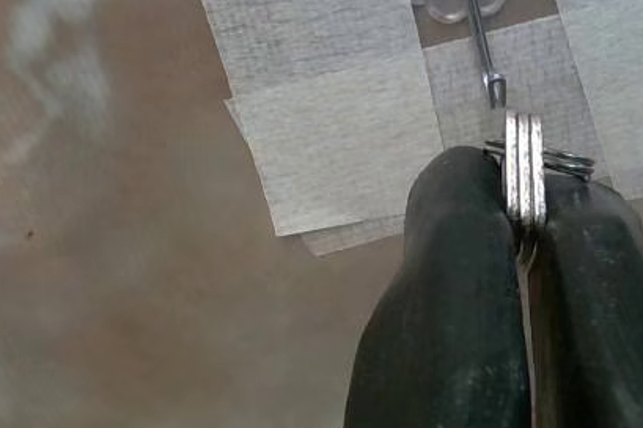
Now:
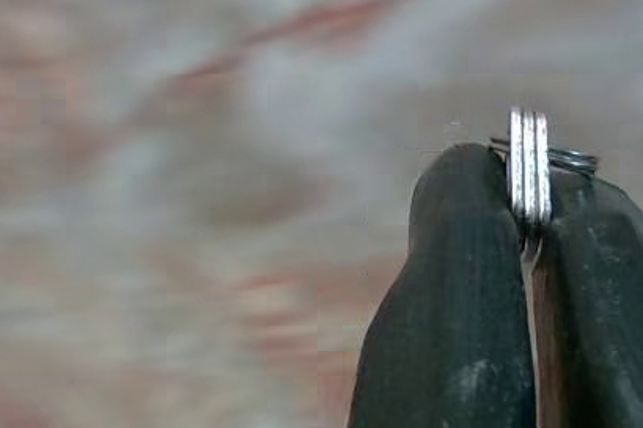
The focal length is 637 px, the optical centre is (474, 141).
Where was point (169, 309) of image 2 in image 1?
out of view
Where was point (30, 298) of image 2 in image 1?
out of view
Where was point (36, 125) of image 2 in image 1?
out of view
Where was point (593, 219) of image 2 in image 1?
on the gripper
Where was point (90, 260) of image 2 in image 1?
out of view
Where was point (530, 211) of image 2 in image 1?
moved
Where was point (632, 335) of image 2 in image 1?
on the gripper
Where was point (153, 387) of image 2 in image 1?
out of view
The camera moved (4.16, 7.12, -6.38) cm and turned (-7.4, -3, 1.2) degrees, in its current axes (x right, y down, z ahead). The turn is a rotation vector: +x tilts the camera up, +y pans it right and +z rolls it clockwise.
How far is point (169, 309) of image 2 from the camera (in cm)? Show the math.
Same point in image 1: out of view, so can't triangulate
Depth by eye: about 25.1 cm
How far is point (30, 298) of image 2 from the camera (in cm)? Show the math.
Same point in image 1: out of view, so can't triangulate
Depth by eye: about 24.1 cm
